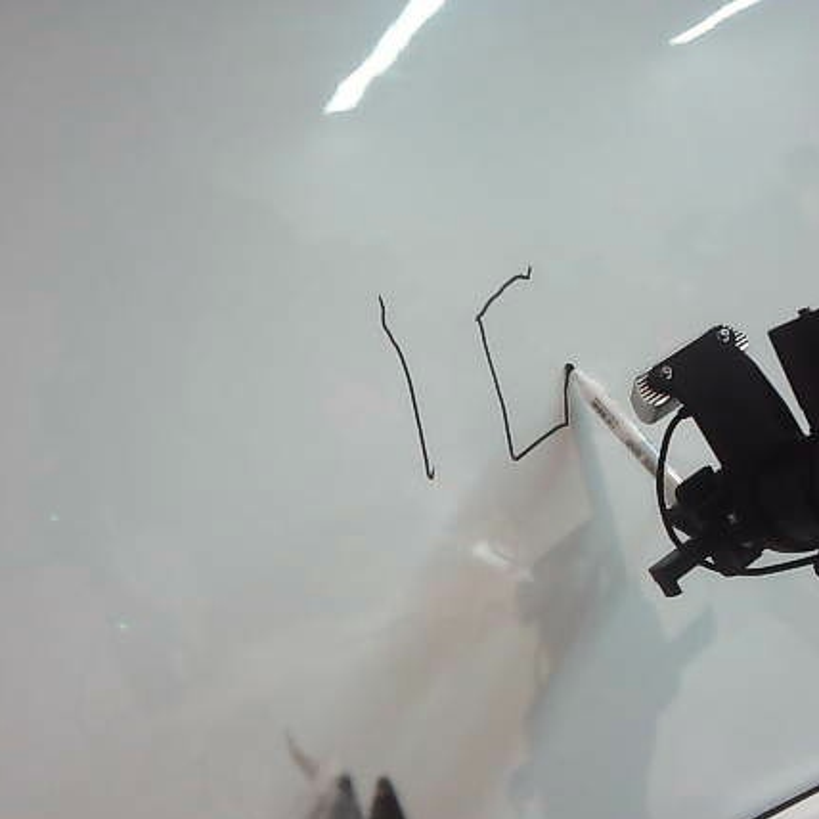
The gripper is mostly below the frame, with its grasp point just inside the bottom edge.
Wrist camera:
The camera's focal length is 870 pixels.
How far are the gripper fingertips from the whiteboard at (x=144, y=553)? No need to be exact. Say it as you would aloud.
four hundred forty-seven millimetres

